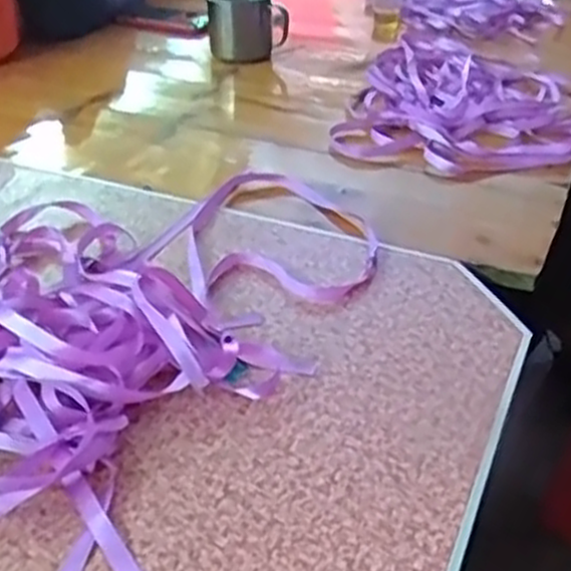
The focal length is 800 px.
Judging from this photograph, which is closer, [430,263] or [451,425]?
[451,425]

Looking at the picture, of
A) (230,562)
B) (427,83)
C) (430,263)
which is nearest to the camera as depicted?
(230,562)

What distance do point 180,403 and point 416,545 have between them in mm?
162

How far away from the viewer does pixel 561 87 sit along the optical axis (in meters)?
0.89

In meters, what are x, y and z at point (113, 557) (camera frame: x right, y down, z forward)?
(-0.082, 0.130, 0.393)

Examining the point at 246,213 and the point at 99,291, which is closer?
the point at 99,291

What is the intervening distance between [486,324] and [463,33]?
0.64 meters

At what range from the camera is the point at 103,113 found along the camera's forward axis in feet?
2.71

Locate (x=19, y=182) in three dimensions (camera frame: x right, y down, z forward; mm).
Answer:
(-232, -91, 702)

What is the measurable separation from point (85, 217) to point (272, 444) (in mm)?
291

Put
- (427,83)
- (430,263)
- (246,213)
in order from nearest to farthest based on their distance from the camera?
(430,263) → (246,213) → (427,83)

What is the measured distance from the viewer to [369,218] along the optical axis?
2.143 feet

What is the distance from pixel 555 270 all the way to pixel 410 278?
0.60 meters

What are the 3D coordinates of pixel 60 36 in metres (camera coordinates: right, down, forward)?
(-0.295, -0.327, 1.042)

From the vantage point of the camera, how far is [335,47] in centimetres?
115.3

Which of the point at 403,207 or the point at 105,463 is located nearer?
the point at 105,463

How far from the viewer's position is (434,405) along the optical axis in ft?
1.56

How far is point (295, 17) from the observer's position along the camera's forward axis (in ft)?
3.74

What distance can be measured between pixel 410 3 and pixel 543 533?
32.60 inches

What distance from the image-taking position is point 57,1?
1026 mm

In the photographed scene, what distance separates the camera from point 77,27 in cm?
105.5

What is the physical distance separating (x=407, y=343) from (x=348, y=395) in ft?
0.21

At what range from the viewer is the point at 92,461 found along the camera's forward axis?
0.43 meters
